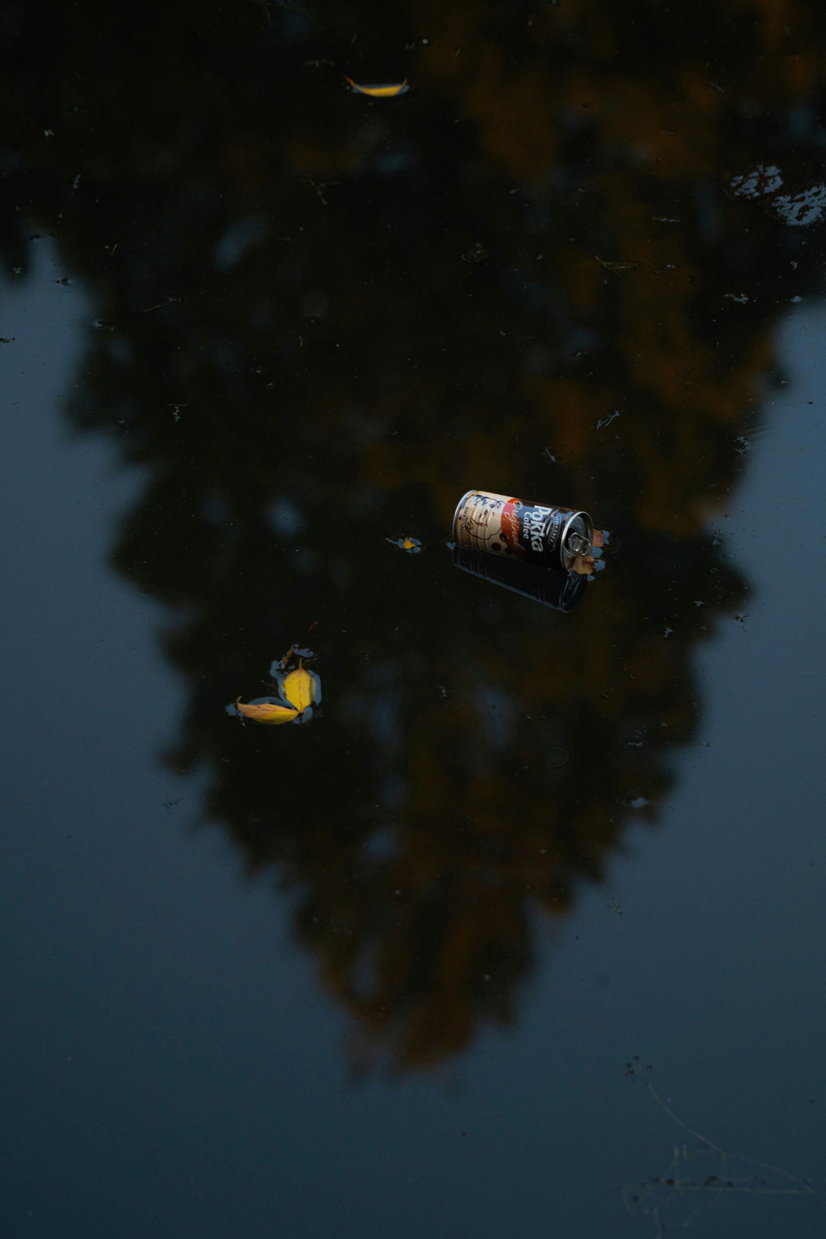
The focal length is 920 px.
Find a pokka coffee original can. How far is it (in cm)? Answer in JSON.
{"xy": [523, 529], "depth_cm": 66.6}
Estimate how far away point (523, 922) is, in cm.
64.6
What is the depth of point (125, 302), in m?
0.765
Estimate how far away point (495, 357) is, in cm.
75.2
